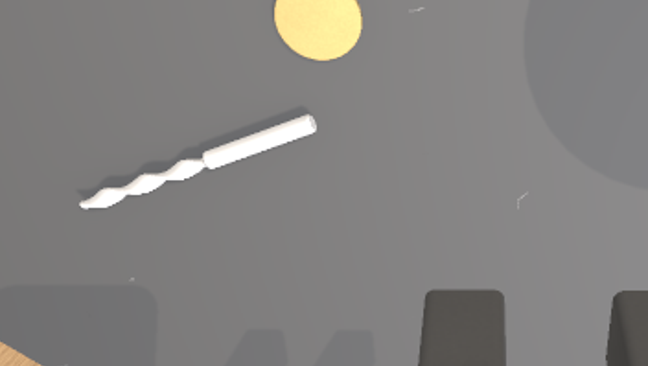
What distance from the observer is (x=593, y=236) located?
23.6 centimetres

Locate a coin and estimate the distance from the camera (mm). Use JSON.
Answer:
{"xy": [317, 17], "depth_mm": 215}

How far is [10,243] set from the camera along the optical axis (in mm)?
271

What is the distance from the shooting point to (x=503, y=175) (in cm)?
23.1

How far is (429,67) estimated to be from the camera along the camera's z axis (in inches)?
8.60

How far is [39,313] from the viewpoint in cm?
28.4

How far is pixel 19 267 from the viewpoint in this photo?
0.276 m

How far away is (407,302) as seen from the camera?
259mm

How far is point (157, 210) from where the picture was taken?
0.841ft
